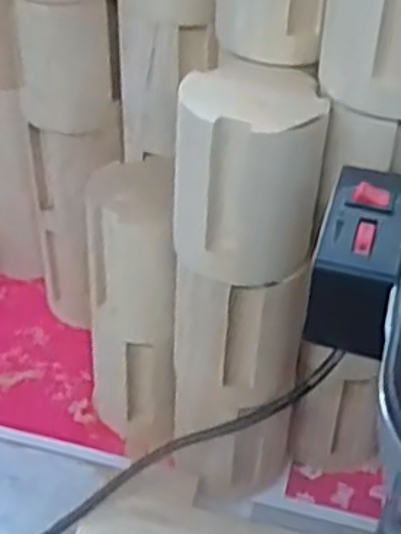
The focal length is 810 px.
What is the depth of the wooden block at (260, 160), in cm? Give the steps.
Opposite edges: (251, 65), (251, 286)
Real size: about 12.3 cm
Apparent size = 286 - 65 = 221 px
Distance = focal length * real size / apparent size = 810 * 12.3 / 221 = 45.1 cm
